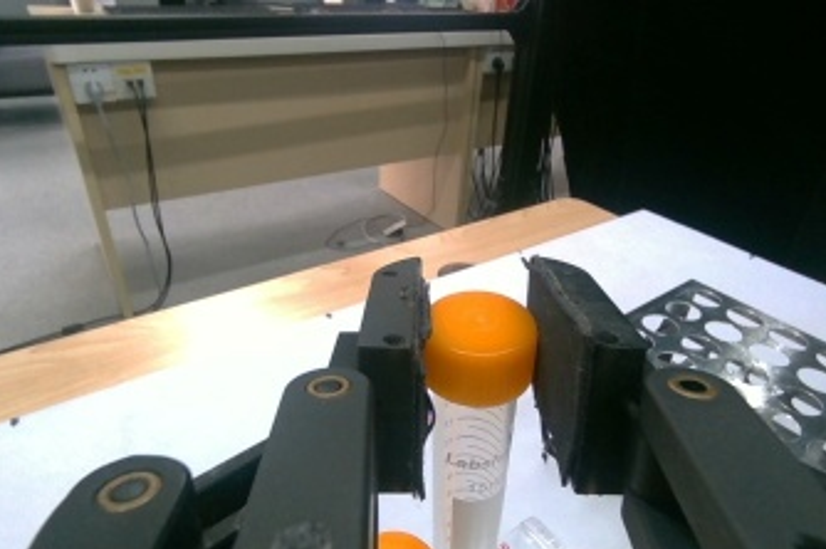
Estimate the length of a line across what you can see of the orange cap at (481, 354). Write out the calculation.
Actual span: about 2.1 cm
Edge pixels: (481, 293), (481, 406)
Span in the image = 406 - 293 = 113 px
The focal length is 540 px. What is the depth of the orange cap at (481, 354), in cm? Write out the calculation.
Distance = focal length * actual span / span in the image = 540 * 2.1 / 113 = 10.0 cm
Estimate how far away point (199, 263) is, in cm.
180.3
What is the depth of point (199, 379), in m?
0.337
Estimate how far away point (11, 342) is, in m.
1.456
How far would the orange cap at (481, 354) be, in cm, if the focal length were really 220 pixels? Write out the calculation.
Distance = focal length * actual span / span in the image = 220 * 2.1 / 113 = 4.1 cm
